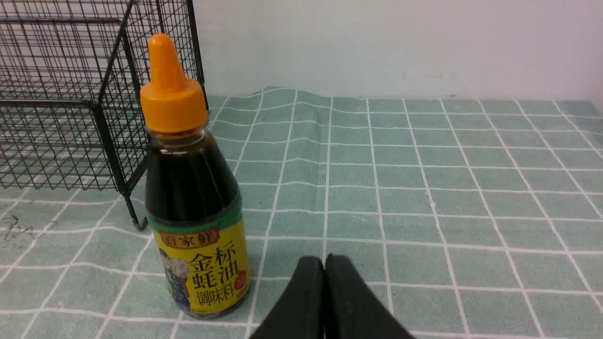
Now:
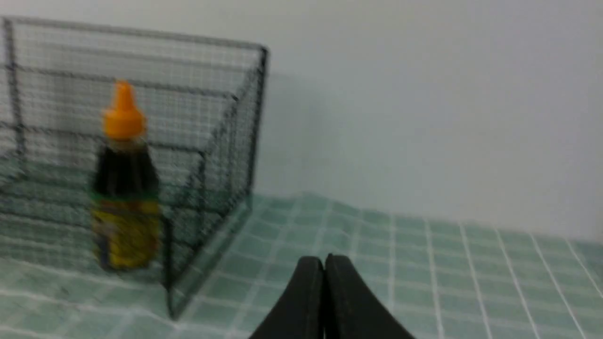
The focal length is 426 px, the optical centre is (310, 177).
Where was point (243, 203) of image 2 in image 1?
hidden
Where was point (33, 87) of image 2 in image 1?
out of view
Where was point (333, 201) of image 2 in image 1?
[301, 93]
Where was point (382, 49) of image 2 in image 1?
out of view
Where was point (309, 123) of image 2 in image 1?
[261, 4]
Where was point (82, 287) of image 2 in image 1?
[32, 211]
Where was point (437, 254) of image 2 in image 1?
[416, 130]
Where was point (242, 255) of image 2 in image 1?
hidden
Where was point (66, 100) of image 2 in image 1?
out of view
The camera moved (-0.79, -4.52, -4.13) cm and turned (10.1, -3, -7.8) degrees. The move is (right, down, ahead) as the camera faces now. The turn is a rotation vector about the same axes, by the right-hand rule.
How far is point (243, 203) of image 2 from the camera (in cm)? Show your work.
Same point in image 1: hidden, so can't triangulate
Estimated depth: about 62.0 cm
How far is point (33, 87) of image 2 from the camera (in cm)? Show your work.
Same point in image 1: out of view, so can't triangulate
Estimated depth: about 63.1 cm
